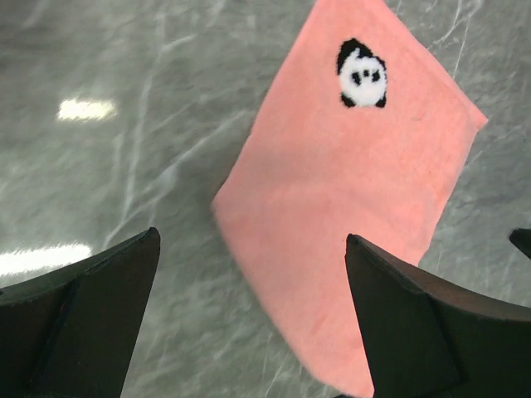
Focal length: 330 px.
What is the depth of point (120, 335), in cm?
11.1
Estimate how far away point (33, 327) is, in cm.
7.0
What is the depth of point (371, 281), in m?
0.113
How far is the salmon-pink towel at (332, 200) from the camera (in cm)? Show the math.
True size ~ 32.2 cm
Endpoints: (279, 329), (405, 28)
Size in pixels = sqrt((405 - 279)**2 + (329 - 28)**2) = 326 px
Distance from the camera = focal length * true size / size in pixels = 330 * 32.2 / 326 = 32.6 cm
